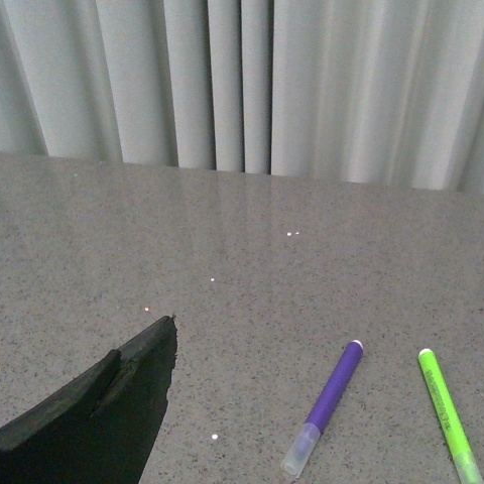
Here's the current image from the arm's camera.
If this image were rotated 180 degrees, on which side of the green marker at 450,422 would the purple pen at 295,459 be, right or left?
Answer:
right
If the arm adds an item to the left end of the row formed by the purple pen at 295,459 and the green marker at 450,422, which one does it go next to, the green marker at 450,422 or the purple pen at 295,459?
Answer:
the purple pen
